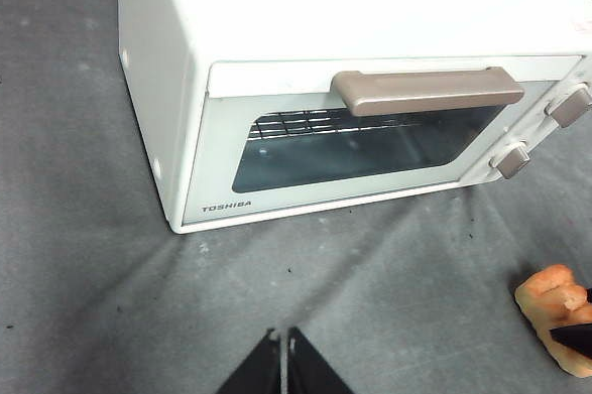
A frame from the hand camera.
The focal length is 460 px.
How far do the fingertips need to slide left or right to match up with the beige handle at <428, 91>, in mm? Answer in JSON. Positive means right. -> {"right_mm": 86}
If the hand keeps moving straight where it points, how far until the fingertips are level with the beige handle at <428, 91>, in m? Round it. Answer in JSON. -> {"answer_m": 0.17}
